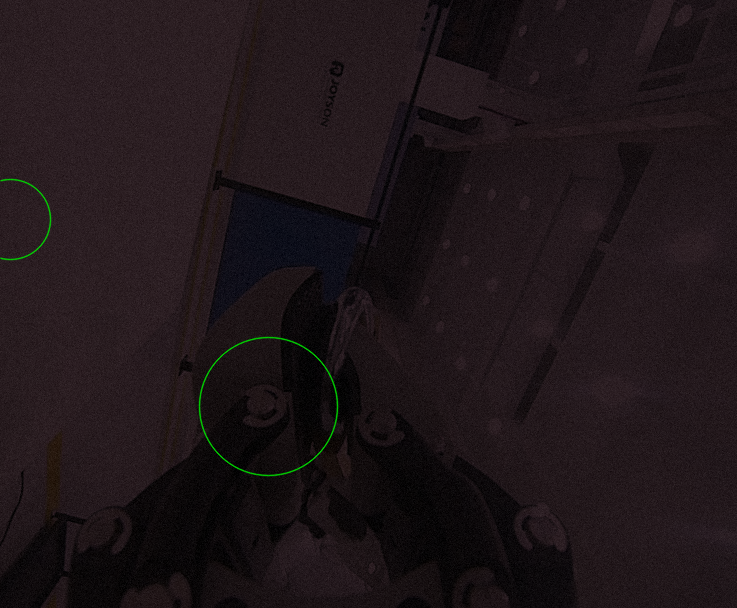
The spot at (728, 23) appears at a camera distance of 7.4 m.
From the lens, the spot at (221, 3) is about 0.5 m away.
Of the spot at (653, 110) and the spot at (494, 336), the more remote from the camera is the spot at (494, 336).
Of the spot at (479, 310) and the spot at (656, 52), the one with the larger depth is the spot at (479, 310).
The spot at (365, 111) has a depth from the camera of 3.0 m.
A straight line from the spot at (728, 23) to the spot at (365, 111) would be 8.2 m long.
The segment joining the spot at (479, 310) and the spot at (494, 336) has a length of 0.9 m.
